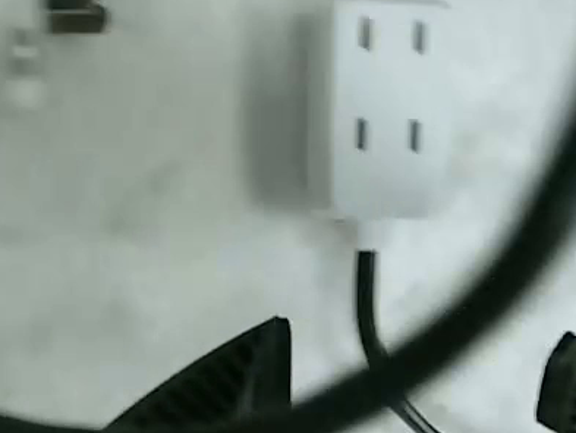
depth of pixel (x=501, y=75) 17.2 cm
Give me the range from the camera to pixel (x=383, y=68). 14.3 cm
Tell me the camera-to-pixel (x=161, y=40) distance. 15.3 cm
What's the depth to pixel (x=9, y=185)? 14.6 cm
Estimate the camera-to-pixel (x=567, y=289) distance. 17.7 cm
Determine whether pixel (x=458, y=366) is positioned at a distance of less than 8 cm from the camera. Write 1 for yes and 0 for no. 0
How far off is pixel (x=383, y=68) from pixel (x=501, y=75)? 4.6 cm
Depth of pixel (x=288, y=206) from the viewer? 16.0 cm
